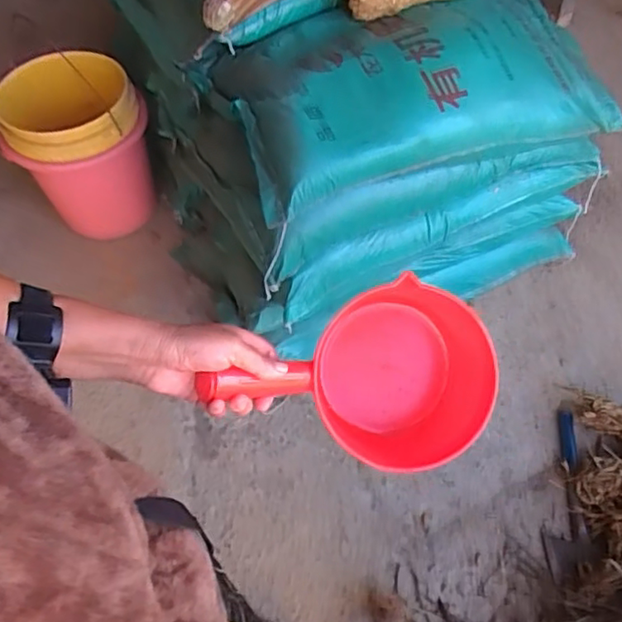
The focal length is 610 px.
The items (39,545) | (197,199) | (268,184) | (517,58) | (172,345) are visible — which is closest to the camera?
(39,545)

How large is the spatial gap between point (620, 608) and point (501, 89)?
991mm

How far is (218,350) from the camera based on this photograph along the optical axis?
1.604 ft

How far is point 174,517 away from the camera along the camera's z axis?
447 millimetres

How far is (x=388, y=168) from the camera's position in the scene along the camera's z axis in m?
1.107

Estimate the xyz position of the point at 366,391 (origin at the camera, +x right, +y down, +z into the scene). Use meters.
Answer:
(0.060, 0.087, 0.660)

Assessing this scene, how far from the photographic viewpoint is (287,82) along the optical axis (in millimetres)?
1115

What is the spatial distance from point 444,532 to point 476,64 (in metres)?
0.935

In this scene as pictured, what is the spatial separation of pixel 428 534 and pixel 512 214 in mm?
750

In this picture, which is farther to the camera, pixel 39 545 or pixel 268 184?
pixel 268 184

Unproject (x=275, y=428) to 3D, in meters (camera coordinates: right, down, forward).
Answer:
(-0.077, 0.259, 1.363)

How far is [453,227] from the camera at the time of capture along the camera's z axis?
137.8 centimetres

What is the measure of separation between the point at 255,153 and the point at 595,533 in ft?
3.260

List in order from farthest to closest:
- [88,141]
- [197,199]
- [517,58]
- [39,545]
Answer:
[197,199] > [88,141] > [517,58] > [39,545]

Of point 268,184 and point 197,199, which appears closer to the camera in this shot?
point 268,184

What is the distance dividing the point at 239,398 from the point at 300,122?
27.37 inches

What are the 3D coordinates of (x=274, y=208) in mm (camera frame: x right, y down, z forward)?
(-64, -183, 1105)

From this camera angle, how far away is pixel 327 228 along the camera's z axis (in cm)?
117.5

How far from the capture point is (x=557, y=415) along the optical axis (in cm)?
136.7

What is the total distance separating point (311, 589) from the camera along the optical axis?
1221 millimetres

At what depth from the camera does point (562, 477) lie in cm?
130.5

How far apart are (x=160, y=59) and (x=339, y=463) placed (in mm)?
970
